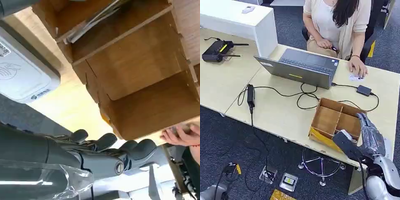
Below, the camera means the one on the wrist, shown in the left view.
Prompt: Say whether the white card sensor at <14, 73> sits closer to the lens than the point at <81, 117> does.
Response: Yes.

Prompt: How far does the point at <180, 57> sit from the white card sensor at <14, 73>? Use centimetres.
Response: 20.7 cm.

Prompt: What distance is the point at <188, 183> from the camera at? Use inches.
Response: 65.6 in.

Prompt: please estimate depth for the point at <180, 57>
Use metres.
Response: 0.187 m.

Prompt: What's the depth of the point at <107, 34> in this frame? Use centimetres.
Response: 16.3 cm.

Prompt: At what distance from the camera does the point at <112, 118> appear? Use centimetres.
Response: 21.7 cm.

